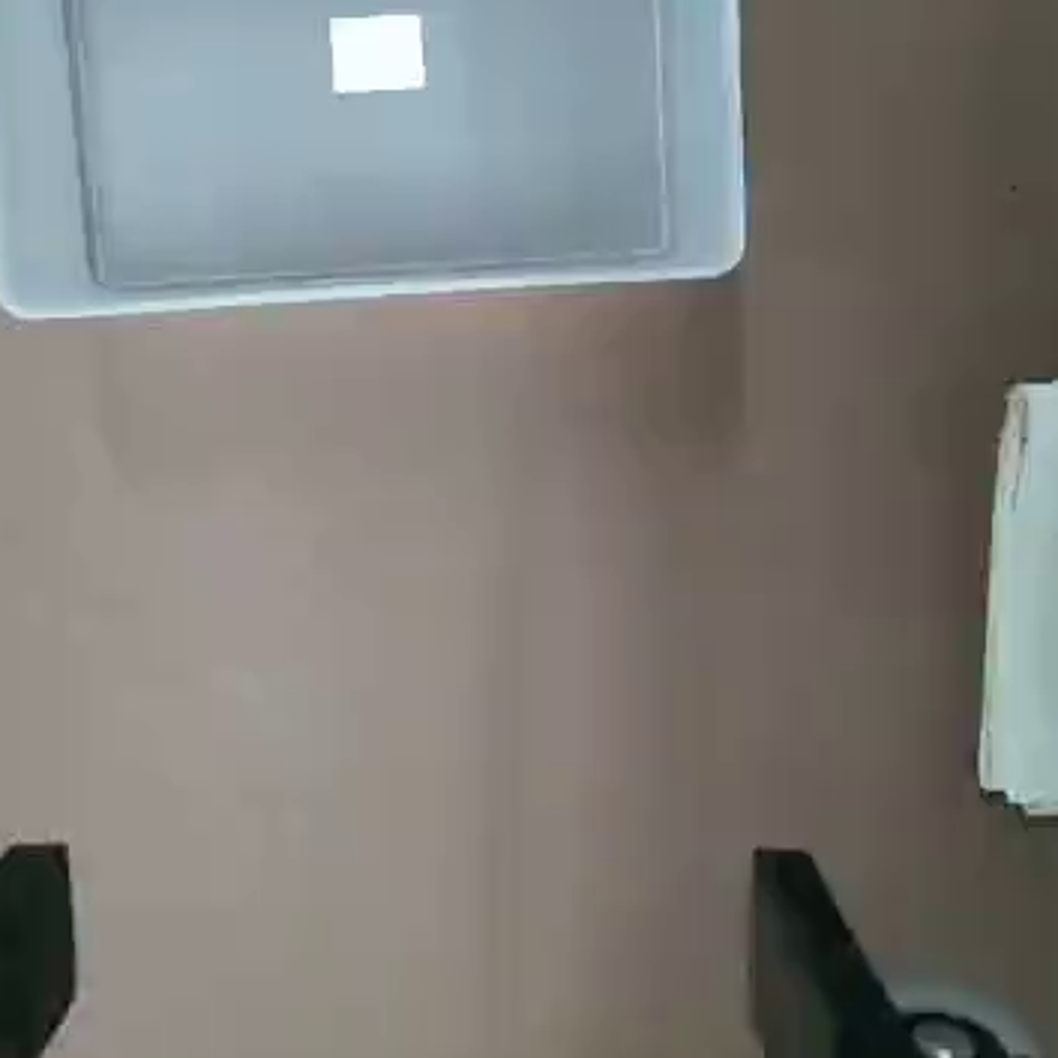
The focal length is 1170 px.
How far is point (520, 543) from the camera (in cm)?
61.4
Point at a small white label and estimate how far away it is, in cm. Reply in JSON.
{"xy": [379, 46], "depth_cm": 57.9}
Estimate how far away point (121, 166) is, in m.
0.586
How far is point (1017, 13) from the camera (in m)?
0.580
